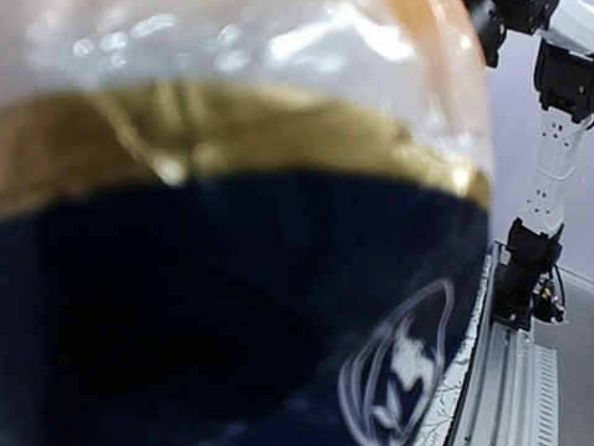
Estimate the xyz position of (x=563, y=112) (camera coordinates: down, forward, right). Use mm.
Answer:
(-133, 444, 331)

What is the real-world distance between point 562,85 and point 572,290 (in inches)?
18.47

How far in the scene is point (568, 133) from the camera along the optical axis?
0.450m

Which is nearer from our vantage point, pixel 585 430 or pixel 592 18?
pixel 592 18

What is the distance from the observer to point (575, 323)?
62.0 centimetres

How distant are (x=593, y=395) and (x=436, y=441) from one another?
0.932 ft

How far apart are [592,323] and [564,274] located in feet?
0.541

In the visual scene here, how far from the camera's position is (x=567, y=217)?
0.761 metres

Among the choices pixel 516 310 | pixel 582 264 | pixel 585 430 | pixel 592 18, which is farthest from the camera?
pixel 582 264

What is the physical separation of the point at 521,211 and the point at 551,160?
9.8 cm

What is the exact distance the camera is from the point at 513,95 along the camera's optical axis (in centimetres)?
74.1

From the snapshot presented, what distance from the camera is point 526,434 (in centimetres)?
39.4

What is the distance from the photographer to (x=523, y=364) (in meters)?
0.506

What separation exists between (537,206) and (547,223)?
0.099 ft

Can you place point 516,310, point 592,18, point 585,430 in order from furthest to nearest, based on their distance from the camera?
point 516,310, point 585,430, point 592,18

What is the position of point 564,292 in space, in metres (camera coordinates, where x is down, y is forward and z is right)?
(0.132, 0.709, 0.522)

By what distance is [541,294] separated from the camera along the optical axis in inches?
25.49

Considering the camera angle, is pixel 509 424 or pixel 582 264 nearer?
pixel 509 424

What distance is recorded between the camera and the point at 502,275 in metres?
0.656

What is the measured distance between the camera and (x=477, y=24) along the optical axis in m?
0.233

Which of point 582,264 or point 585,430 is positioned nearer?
point 585,430

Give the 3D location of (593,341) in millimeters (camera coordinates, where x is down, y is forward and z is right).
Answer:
(195, 576, 499)

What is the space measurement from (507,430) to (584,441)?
4.60 inches
